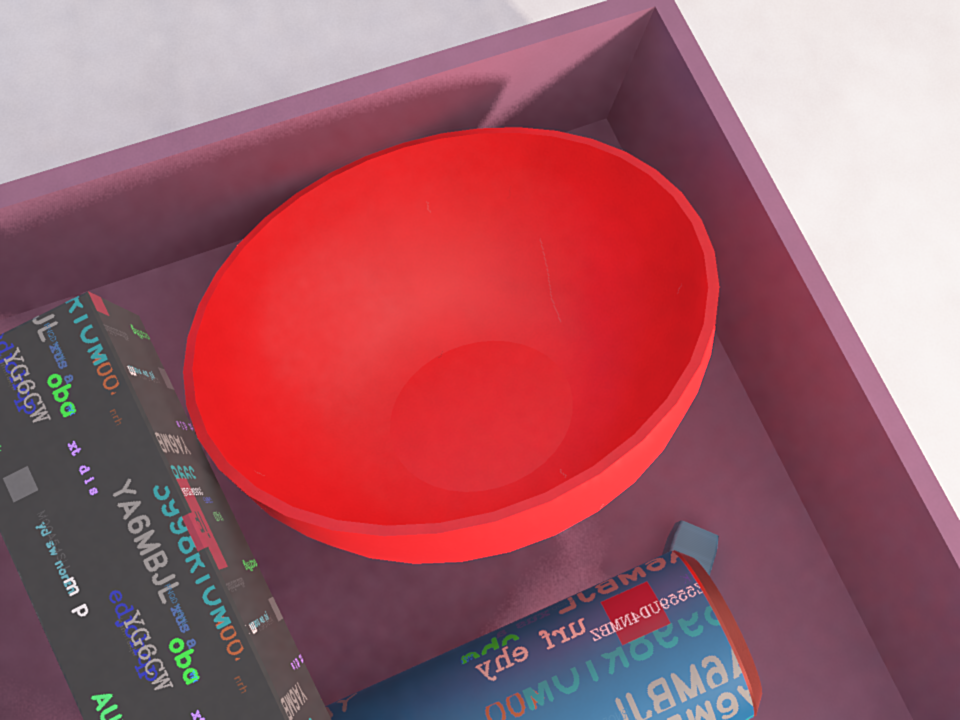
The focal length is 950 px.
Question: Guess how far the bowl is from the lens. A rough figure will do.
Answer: 35 centimeters

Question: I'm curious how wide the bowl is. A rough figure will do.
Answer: 16 centimeters

